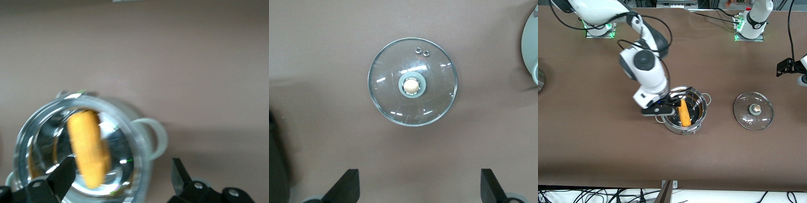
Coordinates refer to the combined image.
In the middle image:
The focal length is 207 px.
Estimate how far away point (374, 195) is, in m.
0.614
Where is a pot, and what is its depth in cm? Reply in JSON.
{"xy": [533, 44], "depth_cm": 46.5}
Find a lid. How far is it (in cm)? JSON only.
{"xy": [413, 81], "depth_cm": 50.5}
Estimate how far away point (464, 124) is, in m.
0.583
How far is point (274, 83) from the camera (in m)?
0.543
